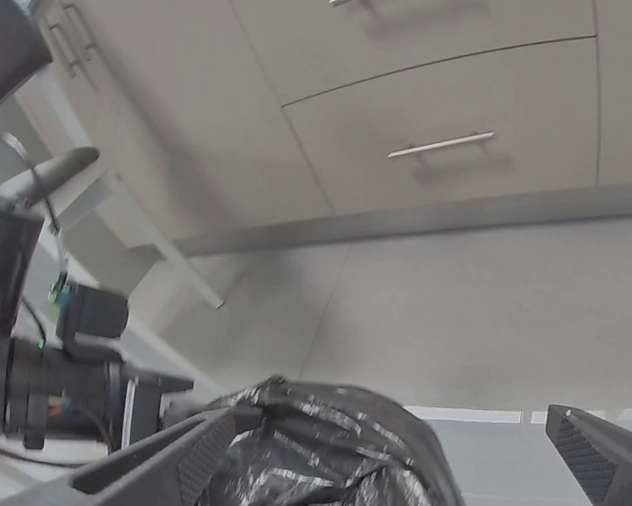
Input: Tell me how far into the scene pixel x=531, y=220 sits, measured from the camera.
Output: Roughly 535 mm.
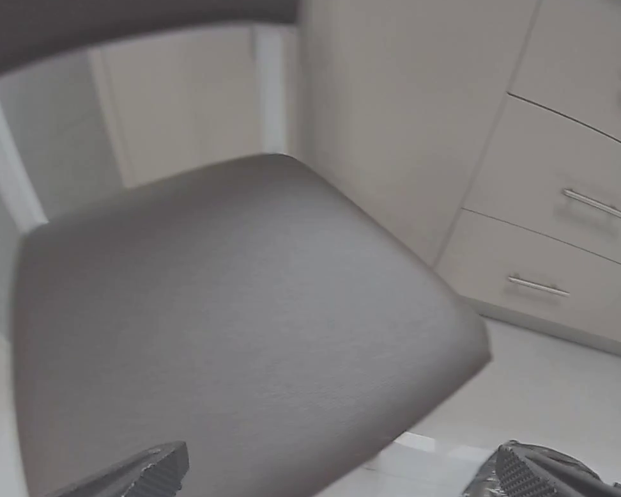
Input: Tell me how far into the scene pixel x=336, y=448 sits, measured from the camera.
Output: Roughly 176 mm.
